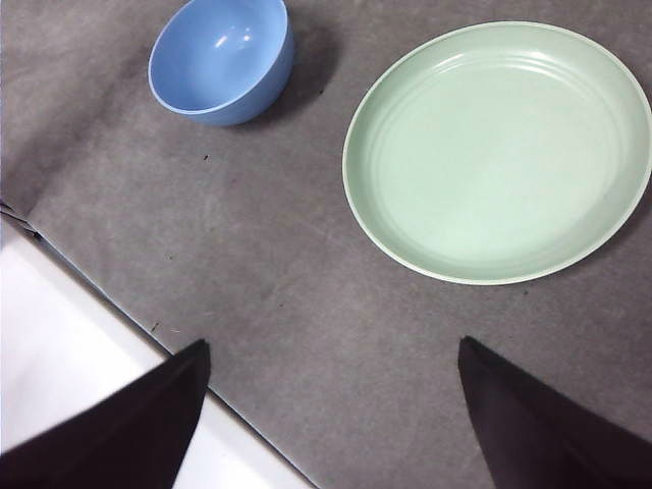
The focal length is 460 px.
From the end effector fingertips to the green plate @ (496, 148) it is 0.26 m.
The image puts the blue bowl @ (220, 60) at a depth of 0.46 m.
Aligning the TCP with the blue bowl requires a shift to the left.
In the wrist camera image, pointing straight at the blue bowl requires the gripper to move up.
